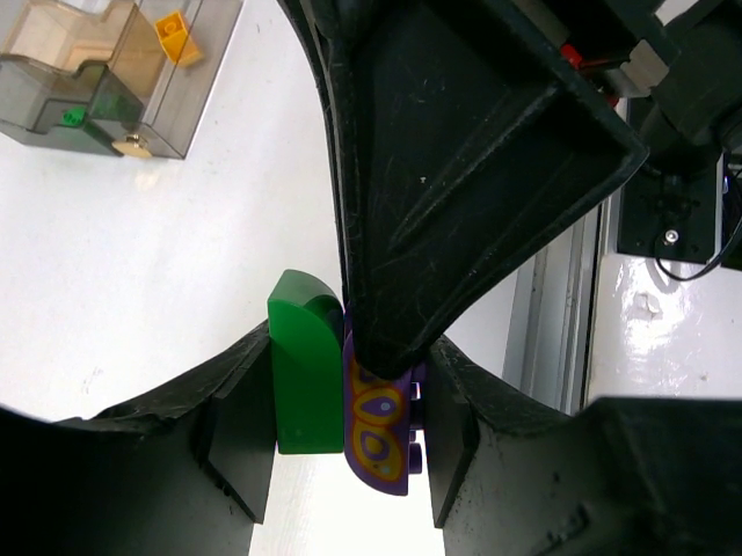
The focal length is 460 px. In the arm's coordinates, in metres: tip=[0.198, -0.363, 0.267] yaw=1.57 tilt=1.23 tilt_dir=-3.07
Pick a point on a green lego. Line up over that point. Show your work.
Green lego: pixel (307, 365)
Spot straight below the gripper: (352, 332)
Error right in the picture ≈ -0.007 m
Error up in the picture ≈ -0.015 m
Picture right, in the arm's axes = (cos(yaw), sin(yaw)) = (cos(1.57), sin(1.57)) = (0.001, 1.000)
Picture up, in the arm's axes = (-sin(yaw), cos(yaw)) = (-1.000, 0.001)
Move = error right · picture right + error up · picture up = -0.007 · (0.001, 1.000) + (-0.015) · (-1.000, 0.001) = (0.015, -0.007) m
Goal = tip + move = (0.198, -0.363) + (0.015, -0.007) = (0.213, -0.370) m
Length of the move = √(0.015² + (-0.007)²) = 0.017 m
Lined up before the move (within 0.02 m)? 0.017 < 0.02, so yes
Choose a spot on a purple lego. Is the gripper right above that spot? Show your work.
Purple lego: pixel (382, 434)
Spot straight below the gripper: (352, 332)
Error right in the picture ≈ 0.012 m
Error up in the picture ≈ -0.032 m
Picture right, in the arm's axes = (cos(yaw), sin(yaw)) = (cos(1.57), sin(1.57)) = (0.001, 1.000)
Picture up, in the arm's axes = (-sin(yaw), cos(yaw)) = (-1.000, 0.001)
Move = error right · picture right + error up · picture up = 0.012 · (0.001, 1.000) + (-0.032) · (-1.000, 0.001) = (0.032, 0.012) m
Goal = tip + move = (0.198, -0.363) + (0.032, 0.012) = (0.230, -0.351) m
Length of the move = √(0.032² + 0.012²) = 0.034 m
Lined up (within 0.02 m)? 0.034 ≥ 0.02, so no
